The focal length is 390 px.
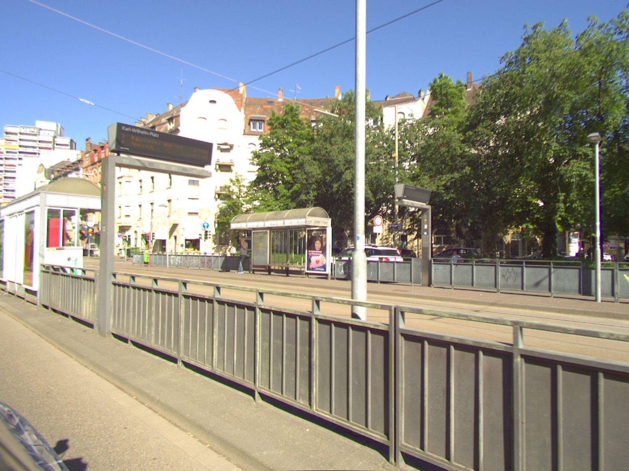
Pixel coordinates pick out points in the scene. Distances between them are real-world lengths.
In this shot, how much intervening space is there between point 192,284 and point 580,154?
19.2 m

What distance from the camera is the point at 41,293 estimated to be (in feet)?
29.0

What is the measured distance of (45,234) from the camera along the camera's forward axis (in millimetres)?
9377

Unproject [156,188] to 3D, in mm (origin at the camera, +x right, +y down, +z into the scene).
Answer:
(-20437, -5937, 51842)

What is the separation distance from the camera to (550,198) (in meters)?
21.9

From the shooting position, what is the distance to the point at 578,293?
9801 millimetres

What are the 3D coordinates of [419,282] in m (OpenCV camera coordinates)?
(3.54, 1.54, 13.10)

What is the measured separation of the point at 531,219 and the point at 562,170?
5.88 meters

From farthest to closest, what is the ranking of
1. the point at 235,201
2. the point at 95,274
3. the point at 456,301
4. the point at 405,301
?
the point at 235,201, the point at 405,301, the point at 456,301, the point at 95,274

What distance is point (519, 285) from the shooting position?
1082 cm

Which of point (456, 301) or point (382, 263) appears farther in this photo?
point (382, 263)

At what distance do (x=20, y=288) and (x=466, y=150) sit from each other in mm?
18447

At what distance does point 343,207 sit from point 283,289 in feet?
57.6

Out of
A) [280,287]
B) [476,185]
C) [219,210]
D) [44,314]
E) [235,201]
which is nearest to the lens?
[44,314]

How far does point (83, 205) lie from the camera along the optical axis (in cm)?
982

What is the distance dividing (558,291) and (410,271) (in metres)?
4.54

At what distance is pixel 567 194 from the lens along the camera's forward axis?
52.2 feet

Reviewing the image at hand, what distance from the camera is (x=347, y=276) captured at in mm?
15322

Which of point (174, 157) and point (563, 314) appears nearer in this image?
point (174, 157)

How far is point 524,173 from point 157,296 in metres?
17.0

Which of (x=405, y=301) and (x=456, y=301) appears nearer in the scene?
(x=456, y=301)

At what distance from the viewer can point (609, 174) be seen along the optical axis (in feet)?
54.0

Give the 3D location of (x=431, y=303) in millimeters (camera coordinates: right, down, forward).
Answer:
(3153, 1786, 10400)
